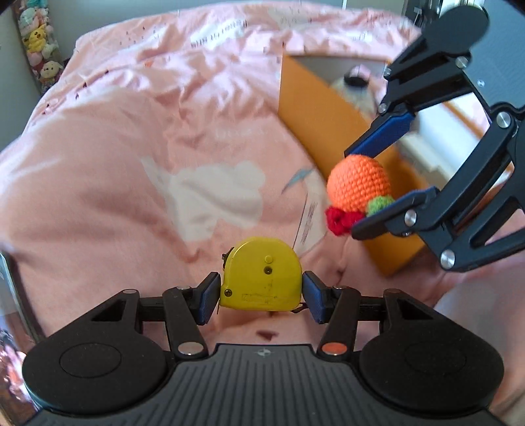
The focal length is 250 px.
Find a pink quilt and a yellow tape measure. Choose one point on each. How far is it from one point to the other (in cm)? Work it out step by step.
Pink quilt: at (115, 183), depth: about 16.1 cm
Yellow tape measure: at (262, 275), depth: about 15.0 cm
Gap across the image: about 12.8 cm
Depth gap = 16.1 - 15.0 = 1.1 cm
Straight-line distance = sqrt(gap across the image^2 + depth gap^2) = sqrt(12.8^2 + 1.1^2) = 12.8 cm
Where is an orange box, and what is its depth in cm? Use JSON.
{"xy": [315, 111], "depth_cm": 26.4}
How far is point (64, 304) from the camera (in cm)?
8.7
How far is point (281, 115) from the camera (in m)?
0.36
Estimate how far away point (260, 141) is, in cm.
30.3
